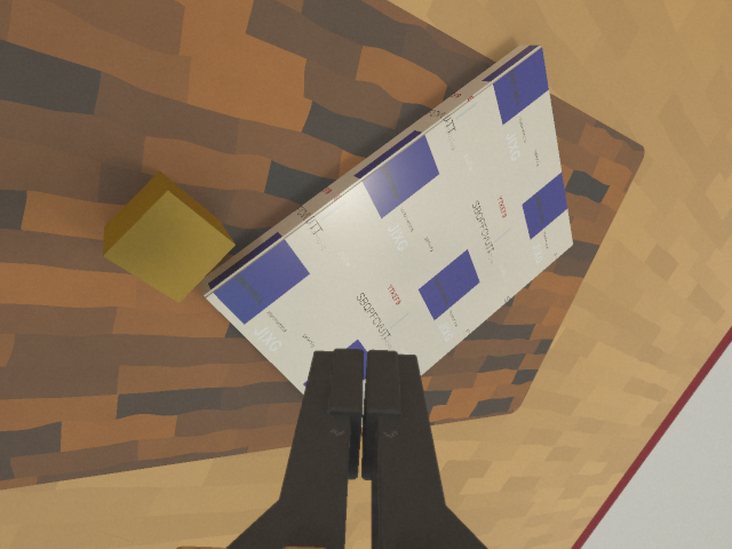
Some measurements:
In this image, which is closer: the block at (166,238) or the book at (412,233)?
The block.

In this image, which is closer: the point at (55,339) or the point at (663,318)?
The point at (55,339).

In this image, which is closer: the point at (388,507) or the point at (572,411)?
The point at (388,507).

